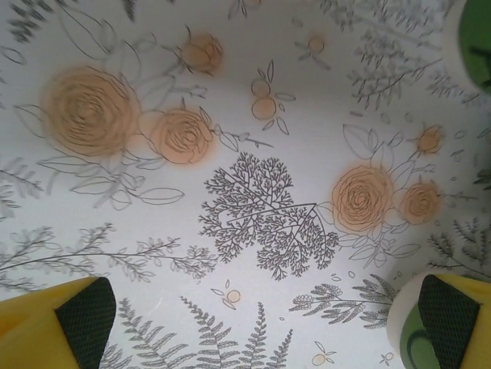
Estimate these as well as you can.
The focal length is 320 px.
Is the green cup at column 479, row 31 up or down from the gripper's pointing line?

up

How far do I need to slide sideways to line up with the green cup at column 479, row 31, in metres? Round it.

right by 0.11 metres

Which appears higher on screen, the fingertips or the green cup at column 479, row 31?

the green cup at column 479, row 31

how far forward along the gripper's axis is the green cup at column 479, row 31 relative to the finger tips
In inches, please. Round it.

approximately 4 inches

